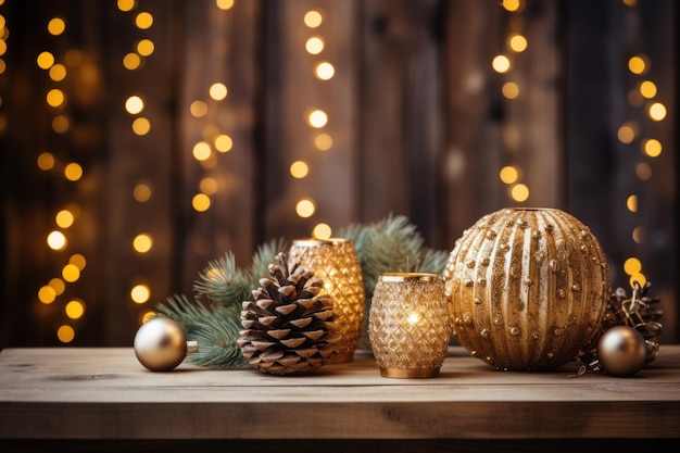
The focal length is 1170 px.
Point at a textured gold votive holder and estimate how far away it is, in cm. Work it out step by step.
Pixel: (337, 287)
Edges: (322, 239), (353, 359)
Apparent size = √((353 - 322)² + (359 - 239)²) = 124 px
Actual size ≈ 10.3 cm
Depth = focal length × actual size / apparent size = 1170 × 10.3 / 124 = 97.2 cm
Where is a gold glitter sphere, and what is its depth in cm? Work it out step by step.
Pixel: (528, 288)
Edges: (469, 351), (587, 227)
Apparent size = √((587 - 469)² + (351 - 227)²) = 171 px
Actual size ≈ 13.4 cm
Depth = focal length × actual size / apparent size = 1170 × 13.4 / 171 = 91.7 cm
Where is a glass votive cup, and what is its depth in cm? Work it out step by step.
Pixel: (408, 325)
Edges: (408, 273), (410, 377)
Apparent size = √((410 - 408)² + (377 - 273)²) = 104 px
Actual size ≈ 8.1 cm
Depth = focal length × actual size / apparent size = 1170 × 8.1 / 104 = 91.1 cm
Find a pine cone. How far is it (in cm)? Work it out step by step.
Pixel: (287, 323)
Edges: (281, 374), (285, 256)
Apparent size = √((285 - 281)² + (374 - 256)²) = 118 px
Actual size ≈ 9.2 cm
Depth = focal length × actual size / apparent size = 1170 × 9.2 / 118 = 91.2 cm
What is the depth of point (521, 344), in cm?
92.3
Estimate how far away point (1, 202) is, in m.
1.416
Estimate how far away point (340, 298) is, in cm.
97.5
